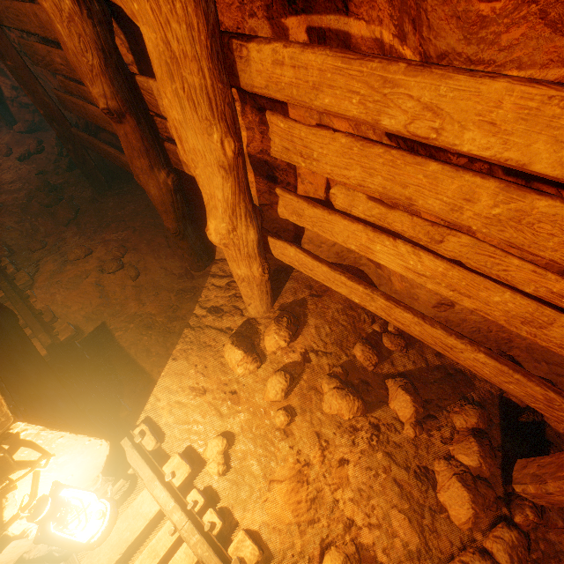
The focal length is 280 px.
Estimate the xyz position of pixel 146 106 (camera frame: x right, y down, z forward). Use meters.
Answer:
(-1.08, -1.40, 2.25)

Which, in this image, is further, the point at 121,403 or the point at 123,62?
the point at 121,403

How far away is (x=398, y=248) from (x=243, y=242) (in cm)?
118

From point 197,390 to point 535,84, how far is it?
9.72 ft

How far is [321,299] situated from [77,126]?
5247mm

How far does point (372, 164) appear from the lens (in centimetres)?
133

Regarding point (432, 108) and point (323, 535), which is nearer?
point (432, 108)

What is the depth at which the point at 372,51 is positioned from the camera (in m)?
1.44

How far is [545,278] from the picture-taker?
3.85ft

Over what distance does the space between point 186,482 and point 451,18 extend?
3.30 meters

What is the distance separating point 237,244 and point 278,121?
0.98 metres

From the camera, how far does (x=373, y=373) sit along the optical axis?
2.78 m

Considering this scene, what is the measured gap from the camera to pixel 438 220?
1879 millimetres

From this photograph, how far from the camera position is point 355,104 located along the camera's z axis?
1181 millimetres

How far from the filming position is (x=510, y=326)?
56.7 inches

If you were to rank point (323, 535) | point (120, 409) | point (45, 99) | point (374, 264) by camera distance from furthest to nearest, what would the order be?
point (45, 99) > point (374, 264) > point (120, 409) > point (323, 535)

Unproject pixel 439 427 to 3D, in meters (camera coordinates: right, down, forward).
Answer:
(1.34, 1.24, 2.40)

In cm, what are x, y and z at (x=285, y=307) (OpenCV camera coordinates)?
(3, 28, 312)

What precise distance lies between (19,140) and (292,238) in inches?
270

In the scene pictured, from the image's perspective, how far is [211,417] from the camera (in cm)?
262

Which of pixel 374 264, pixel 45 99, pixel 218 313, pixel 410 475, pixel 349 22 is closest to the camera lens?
pixel 349 22

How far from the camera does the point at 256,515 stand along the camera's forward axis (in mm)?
2189
